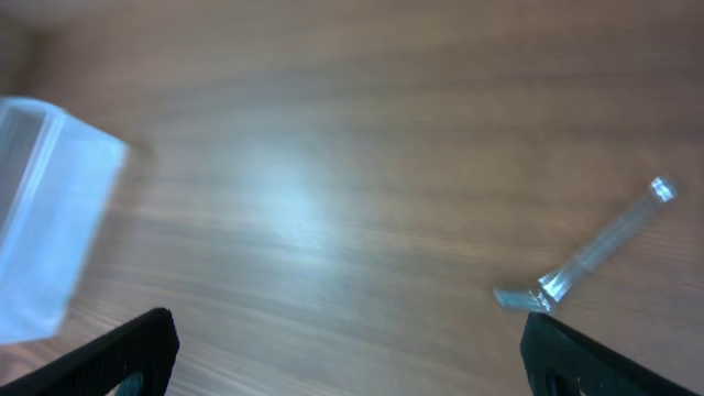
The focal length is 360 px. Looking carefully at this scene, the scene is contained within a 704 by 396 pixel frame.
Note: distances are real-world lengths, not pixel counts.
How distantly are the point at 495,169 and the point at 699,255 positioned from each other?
13.8 centimetres

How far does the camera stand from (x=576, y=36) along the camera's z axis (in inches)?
11.64

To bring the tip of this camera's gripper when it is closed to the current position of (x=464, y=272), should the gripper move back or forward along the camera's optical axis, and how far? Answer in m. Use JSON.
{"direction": "forward", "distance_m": 0.191}

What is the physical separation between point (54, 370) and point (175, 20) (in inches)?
24.69

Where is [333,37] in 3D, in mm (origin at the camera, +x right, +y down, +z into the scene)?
(-17, -182, 408)

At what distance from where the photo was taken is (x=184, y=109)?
1.612 feet

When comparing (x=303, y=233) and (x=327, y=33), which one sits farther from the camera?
(x=327, y=33)

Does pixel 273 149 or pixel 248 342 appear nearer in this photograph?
pixel 248 342

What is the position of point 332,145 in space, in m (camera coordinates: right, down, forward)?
(-0.017, -0.053, 0.370)

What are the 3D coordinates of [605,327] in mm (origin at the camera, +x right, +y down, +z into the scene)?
(174, 89, 240)

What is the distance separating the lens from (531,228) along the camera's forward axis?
27.4cm

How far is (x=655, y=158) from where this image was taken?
0.252 metres

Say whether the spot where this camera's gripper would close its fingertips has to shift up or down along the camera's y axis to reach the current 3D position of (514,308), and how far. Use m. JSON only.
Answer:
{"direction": "down", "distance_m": 0.049}

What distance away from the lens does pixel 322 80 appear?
39.9 cm

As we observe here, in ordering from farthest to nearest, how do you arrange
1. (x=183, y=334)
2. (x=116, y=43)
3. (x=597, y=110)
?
(x=116, y=43)
(x=183, y=334)
(x=597, y=110)

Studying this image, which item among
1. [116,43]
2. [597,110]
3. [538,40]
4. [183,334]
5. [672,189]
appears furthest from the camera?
[116,43]

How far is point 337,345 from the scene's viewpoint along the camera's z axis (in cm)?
31.5

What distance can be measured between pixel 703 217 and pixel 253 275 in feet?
1.203

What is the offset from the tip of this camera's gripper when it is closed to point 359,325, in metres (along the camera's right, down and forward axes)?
(0.009, 0.077, 0.216)

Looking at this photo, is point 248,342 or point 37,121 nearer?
point 248,342

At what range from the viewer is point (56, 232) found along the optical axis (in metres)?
0.461

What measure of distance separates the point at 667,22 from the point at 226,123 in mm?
437

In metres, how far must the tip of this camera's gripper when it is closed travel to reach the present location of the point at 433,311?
0.214

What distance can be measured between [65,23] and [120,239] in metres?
0.563

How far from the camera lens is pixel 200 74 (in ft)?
1.627

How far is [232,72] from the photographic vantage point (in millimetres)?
468

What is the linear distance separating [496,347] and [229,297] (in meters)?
0.262
